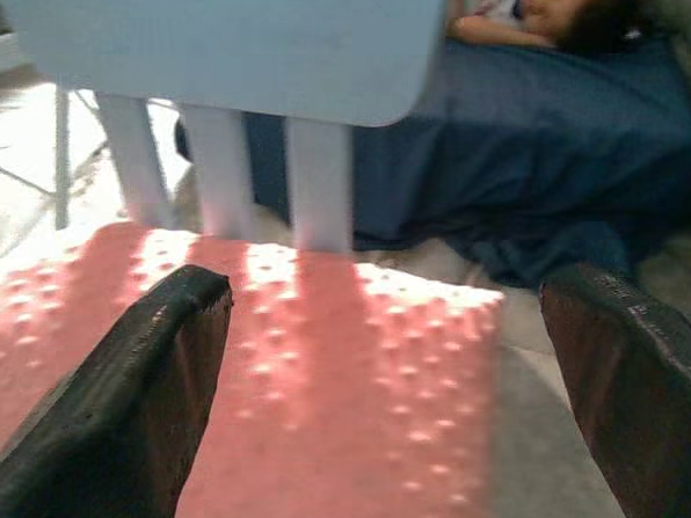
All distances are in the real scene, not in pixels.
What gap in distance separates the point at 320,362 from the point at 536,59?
2.705ft

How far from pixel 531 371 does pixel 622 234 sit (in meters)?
0.291

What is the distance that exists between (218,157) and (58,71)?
0.434ft

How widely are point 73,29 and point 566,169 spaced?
66.9 cm

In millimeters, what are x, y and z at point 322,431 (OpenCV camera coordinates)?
(-11, 85, 232)

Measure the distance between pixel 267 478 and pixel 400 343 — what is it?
0.100m

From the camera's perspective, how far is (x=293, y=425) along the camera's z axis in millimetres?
234

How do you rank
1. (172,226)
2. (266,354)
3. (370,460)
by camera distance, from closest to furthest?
(370,460) → (266,354) → (172,226)

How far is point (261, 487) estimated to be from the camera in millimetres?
218

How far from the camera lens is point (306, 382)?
0.815ft

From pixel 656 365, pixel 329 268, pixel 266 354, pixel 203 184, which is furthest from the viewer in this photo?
pixel 203 184

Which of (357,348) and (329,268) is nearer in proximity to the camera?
(357,348)

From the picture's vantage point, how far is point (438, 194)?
80.5 cm

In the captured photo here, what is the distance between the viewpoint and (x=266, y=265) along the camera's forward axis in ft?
1.028

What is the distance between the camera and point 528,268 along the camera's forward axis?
2.505 ft

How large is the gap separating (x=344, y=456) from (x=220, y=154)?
228 mm

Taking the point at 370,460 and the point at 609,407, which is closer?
the point at 609,407

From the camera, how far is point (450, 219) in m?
0.829

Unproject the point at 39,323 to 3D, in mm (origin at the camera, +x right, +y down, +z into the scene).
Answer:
(-187, 40, 290)

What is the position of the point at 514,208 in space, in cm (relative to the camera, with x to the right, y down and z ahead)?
(28.5, -8.6, 78.6)

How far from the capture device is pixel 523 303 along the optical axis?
749mm

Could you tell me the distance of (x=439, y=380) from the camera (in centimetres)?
25.7

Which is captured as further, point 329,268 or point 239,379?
point 329,268
